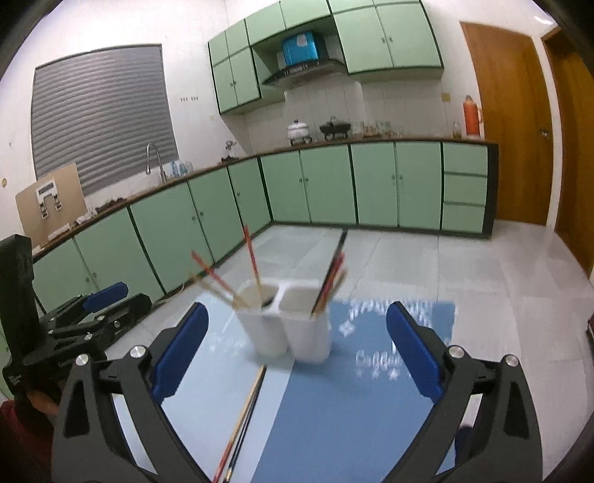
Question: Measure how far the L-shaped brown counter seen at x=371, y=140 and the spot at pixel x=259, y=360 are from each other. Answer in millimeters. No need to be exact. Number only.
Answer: 1661

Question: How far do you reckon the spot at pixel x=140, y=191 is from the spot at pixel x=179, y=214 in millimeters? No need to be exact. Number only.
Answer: 627

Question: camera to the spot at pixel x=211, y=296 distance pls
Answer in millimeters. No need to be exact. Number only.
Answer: 564

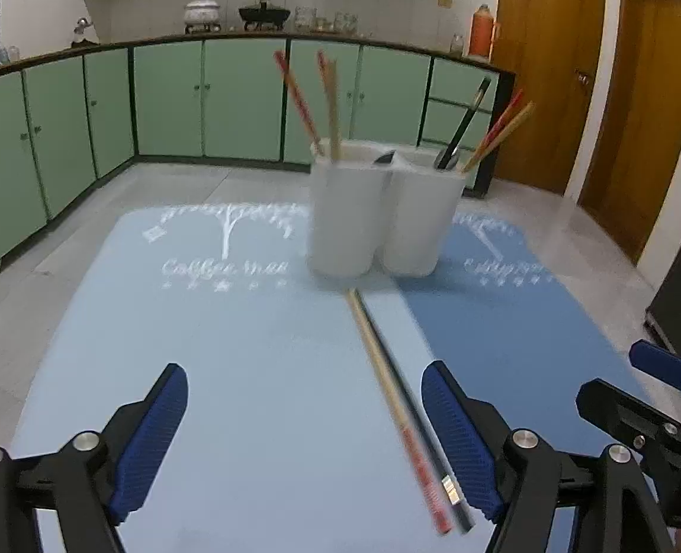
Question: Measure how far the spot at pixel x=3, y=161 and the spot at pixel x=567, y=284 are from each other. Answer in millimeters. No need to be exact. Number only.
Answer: 2374

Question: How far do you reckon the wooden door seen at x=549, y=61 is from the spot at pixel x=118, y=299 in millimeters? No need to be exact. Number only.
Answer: 2769

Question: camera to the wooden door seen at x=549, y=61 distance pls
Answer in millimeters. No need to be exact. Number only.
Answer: 1890

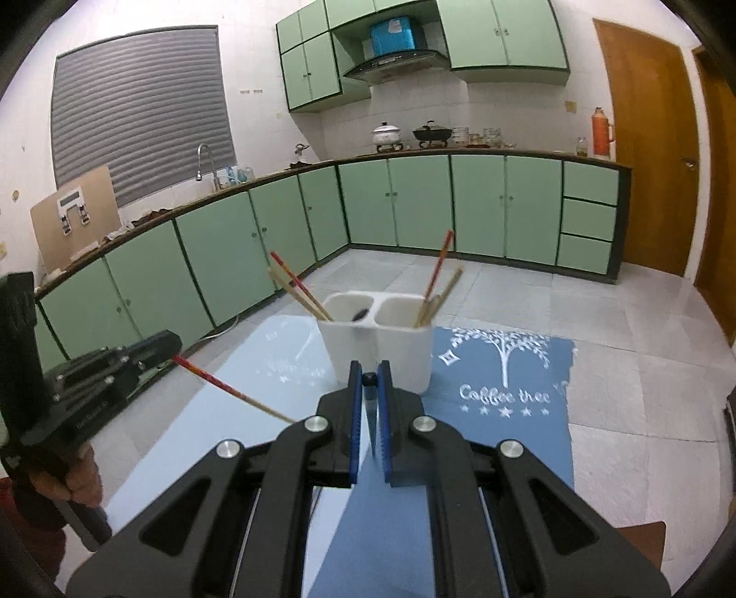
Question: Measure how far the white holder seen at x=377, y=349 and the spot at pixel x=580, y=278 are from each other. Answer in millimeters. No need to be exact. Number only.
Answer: 1791

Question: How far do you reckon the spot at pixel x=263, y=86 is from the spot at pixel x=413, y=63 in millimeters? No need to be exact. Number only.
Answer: 1314

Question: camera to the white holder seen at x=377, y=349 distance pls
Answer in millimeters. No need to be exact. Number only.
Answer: 351

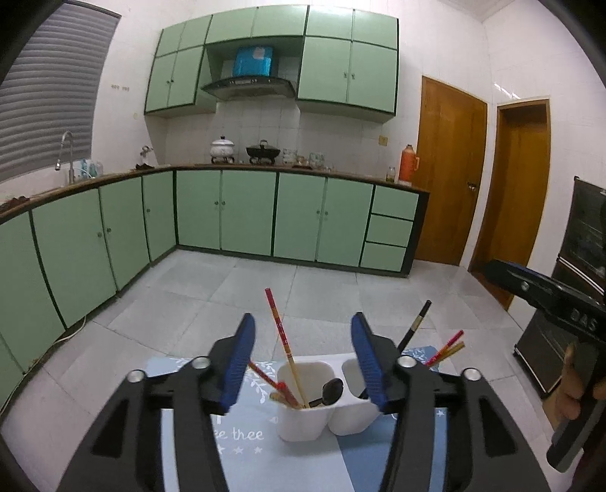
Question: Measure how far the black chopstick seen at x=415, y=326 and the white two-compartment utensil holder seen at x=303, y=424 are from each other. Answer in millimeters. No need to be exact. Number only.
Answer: 179

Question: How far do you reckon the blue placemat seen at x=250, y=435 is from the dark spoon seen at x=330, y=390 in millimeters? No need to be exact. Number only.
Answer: 154

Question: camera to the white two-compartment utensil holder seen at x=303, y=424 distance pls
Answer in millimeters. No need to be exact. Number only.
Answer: 223

